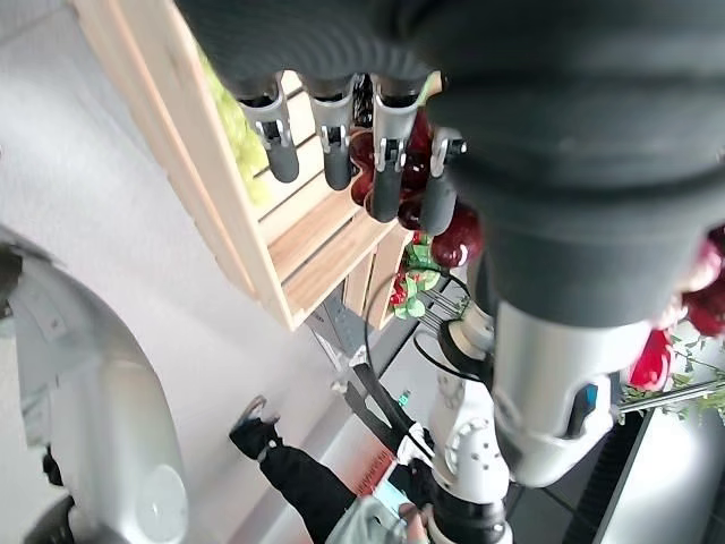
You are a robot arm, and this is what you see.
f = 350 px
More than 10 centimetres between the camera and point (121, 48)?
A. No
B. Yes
B.
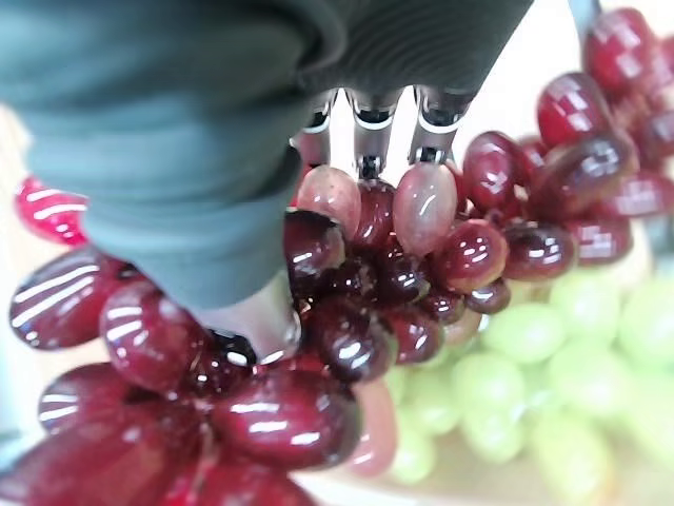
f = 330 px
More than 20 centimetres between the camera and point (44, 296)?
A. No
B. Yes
A.
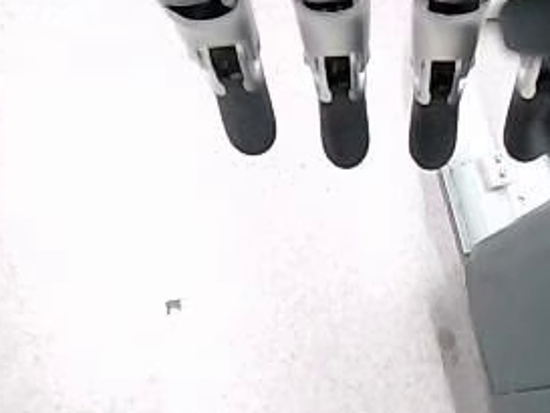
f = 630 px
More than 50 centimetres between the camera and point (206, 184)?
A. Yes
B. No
A.
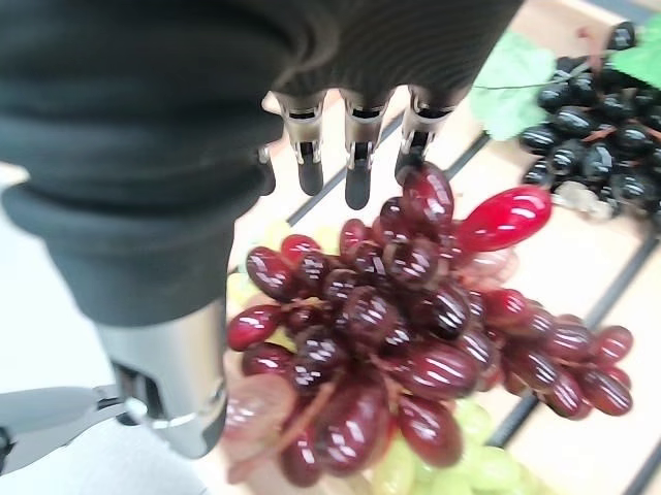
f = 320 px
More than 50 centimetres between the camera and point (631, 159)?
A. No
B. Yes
A.
